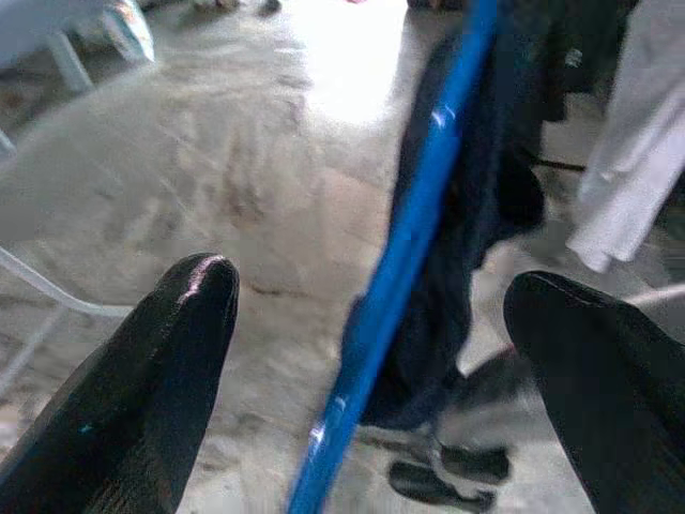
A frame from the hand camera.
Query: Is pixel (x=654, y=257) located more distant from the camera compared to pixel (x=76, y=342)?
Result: Yes
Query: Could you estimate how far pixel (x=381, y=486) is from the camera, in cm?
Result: 78.4 cm
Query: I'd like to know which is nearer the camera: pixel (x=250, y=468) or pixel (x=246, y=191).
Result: Pixel (x=250, y=468)
